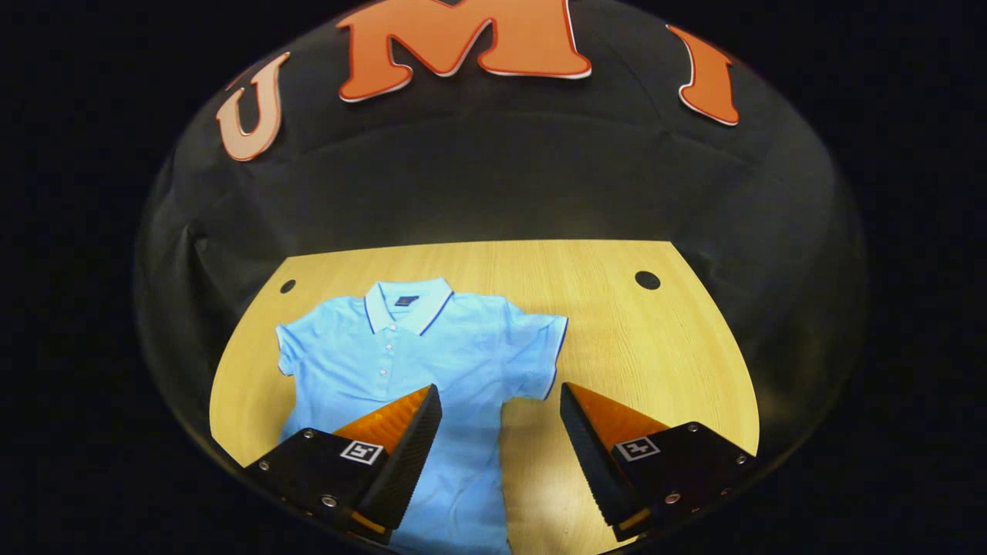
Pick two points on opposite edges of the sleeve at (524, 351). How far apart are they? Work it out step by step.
True size ≈ 7.8 cm
Edges: (500, 346), (556, 359)
Size in the image = √((556 - 500)² + (359 - 346)²) = 57 px
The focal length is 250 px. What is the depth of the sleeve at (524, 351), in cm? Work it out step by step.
Distance = focal length × true size / size in the image = 250 × 7.8 / 57 = 34.2 cm
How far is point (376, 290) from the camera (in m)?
0.43
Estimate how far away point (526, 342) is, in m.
0.33
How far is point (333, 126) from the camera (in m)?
0.26
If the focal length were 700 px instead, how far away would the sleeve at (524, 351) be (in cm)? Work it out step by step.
Distance = focal length × true size / size in the image = 700 × 7.8 / 57 = 95.8 cm
